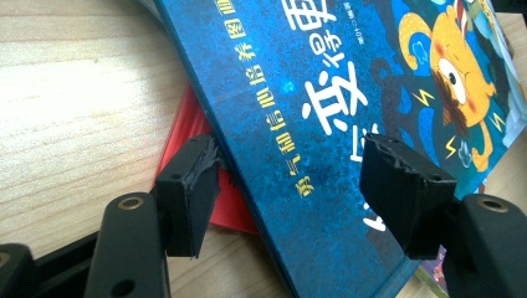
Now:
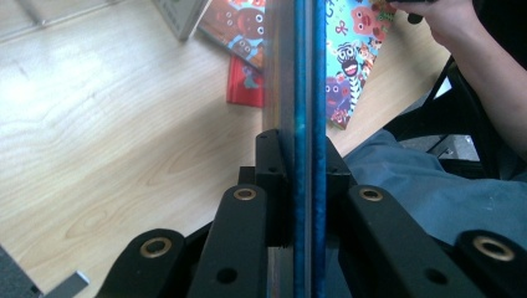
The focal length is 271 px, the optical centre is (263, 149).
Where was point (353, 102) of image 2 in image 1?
hidden
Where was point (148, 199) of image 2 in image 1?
out of view
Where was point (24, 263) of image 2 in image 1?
out of view
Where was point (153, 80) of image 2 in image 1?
out of view
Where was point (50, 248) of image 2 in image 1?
out of view
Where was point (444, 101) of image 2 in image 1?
out of view
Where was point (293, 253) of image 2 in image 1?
moved
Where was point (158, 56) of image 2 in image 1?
out of view
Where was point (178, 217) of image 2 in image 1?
out of view
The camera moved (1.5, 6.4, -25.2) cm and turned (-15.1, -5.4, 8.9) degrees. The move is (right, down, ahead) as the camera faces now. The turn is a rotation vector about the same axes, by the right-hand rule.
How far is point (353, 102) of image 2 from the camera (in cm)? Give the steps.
Match in image 1: hidden, so can't triangulate
Depth by eye ~ 42.3 cm
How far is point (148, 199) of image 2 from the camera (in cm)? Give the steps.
Match in image 1: out of view, so can't triangulate
Depth by eye ~ 32.5 cm
